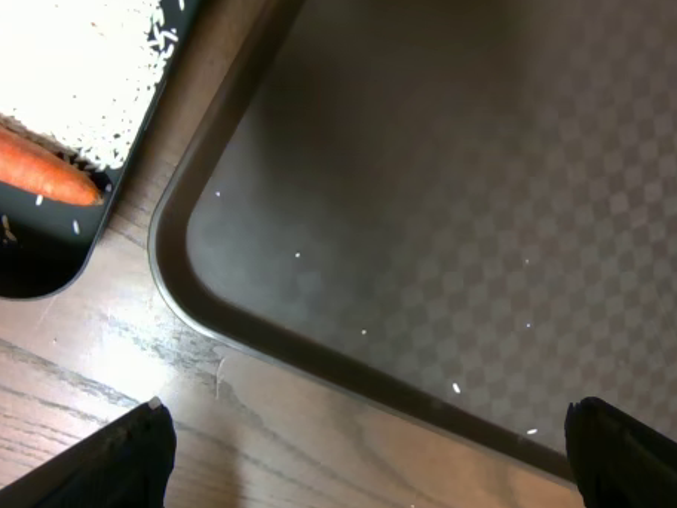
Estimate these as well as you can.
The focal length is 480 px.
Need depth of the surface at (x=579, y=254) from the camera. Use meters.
0.278 m

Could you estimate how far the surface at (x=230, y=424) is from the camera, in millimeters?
264 mm

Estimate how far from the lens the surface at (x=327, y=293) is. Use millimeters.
257 mm

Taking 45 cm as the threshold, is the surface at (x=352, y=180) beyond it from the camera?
nope

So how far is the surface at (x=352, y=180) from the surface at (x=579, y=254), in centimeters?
14.5 cm

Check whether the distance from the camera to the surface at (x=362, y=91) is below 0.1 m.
nope

